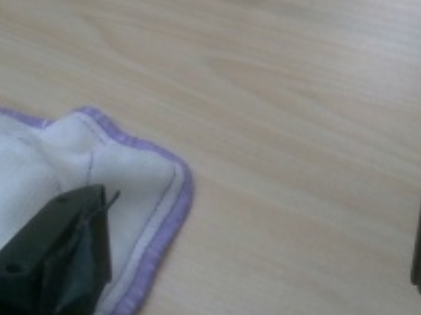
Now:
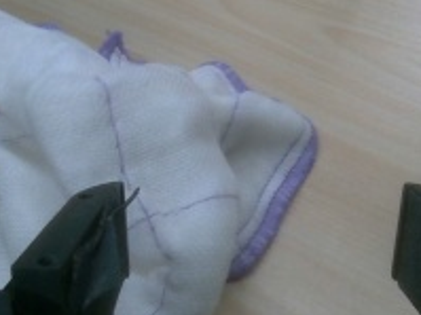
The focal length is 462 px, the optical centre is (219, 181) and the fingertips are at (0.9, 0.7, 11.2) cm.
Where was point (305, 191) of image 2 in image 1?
[179, 242]
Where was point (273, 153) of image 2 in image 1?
[144, 204]
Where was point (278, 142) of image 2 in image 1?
[147, 192]
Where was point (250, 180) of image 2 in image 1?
[120, 237]
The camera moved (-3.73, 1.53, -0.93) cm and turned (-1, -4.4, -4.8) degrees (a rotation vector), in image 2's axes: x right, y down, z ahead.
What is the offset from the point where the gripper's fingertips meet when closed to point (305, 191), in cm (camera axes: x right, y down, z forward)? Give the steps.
Match in image 1: (179, 242)
Lens distortion: small
With the camera's turn undone = (179, 242) rotated by (1, 4.4, 4.8) degrees = (210, 232)
Shift in x = 210 − 305 = -95 px
Pixels from centre = 210 − 219 = -9 px
Depth = (focal length × move right − pixels from centre × move ahead) ÷ shift = (462 × (-3.73) − (-9) × (-0.93)) ÷ (-95) = (-1723.26 − 8.37) ÷ (-95) = -1731.63 ÷ (-95) = 18.2 cm
Right of the camera = (x − centre x) × depth ÷ focal length = (305 − 219) × 18.2 ÷ 462 = 3.4 cm
Down from the camera = (y − centre y) × depth ÷ focal length = (191 − 181) × 18.2 ÷ 462 = 0.4 cm
From the fingertips = (right, down, depth) − fingertips = (3.4, 0.4, 18.2) − (0.9, 0.7, 11.2) = (2.5, -0.3, 7.0) cm
Is that point where the fingertips would close? no
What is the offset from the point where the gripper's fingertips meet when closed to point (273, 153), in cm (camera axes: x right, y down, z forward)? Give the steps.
Match in image 1: (144, 204)
Lens distortion: small
With the camera's turn undone = (144, 204) rotated by (1, 4.4, 4.8) degrees = (179, 191)
Shift in x = 179 − 273 = -94 px
Pixels from centre = 179 − 219 = -40 px
Depth = (focal length × move right − pixels from centre × move ahead) ÷ shift = (462 × (-3.73) − (-40) × (-0.93)) ÷ (-94) = (-1723.26 − 37.2) ÷ (-94) = -1760.46 ÷ (-94) = 18.7 cm
Right of the camera = (x − centre x) × depth ÷ focal length = (273 − 219) × 18.7 ÷ 462 = 2.2 cm
Down from the camera = (y − centre y) × depth ÷ focal length = (153 − 181) × 18.7 ÷ 462 = -1.1 cm
From the fingertips = (right, down, depth) − fingertips = (2.2, -1.1, 18.7) − (0.9, 0.7, 11.2) = (1.3, -1.8, 7.5) cm
Is that point where the fingertips would close? no
